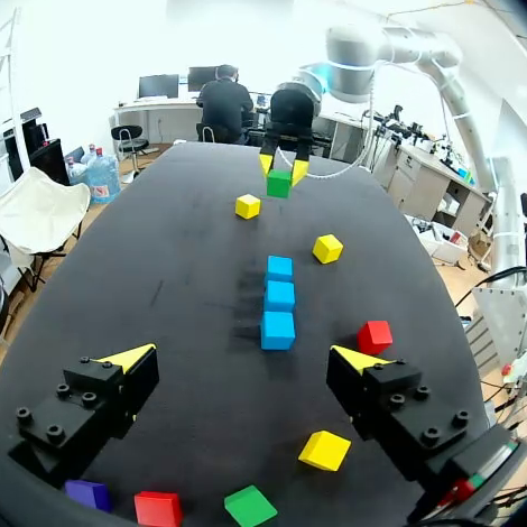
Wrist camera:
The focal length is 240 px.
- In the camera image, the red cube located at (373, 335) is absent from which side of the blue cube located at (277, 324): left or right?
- Left
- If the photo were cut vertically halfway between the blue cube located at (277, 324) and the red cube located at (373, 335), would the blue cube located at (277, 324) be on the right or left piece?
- Left
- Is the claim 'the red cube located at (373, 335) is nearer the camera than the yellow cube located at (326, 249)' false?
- No
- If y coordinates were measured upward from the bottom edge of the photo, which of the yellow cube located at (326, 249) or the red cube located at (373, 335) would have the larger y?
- The yellow cube
